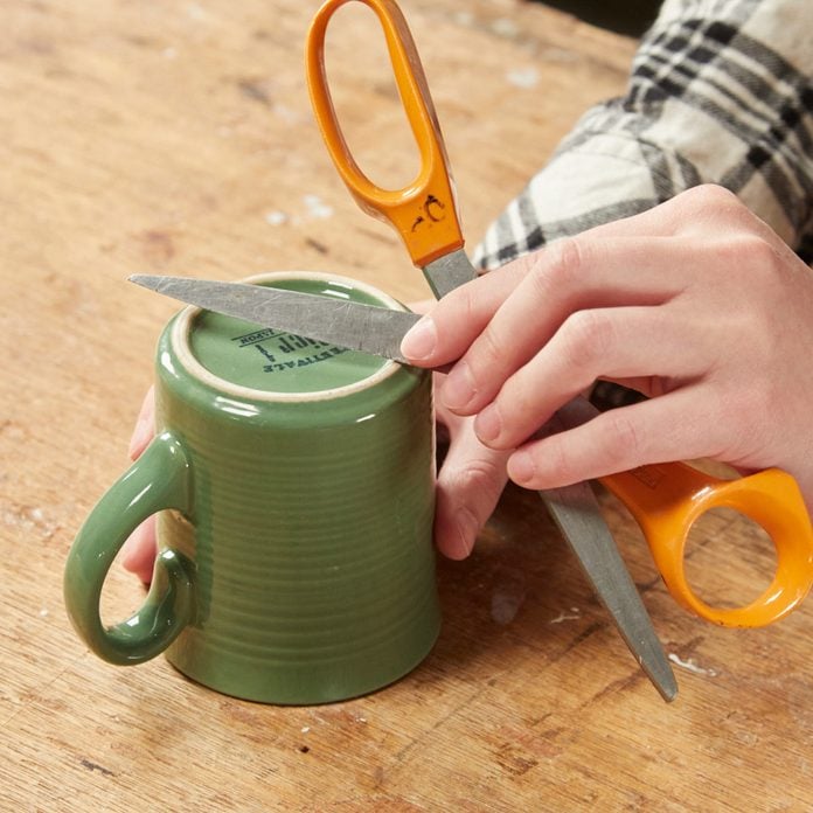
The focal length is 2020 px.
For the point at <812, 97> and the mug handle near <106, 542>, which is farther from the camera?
the point at <812, 97>
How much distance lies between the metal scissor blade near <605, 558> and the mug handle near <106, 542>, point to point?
5.7 inches
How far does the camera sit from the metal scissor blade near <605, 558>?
23.4 inches
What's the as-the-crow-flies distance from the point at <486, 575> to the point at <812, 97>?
10.3 inches
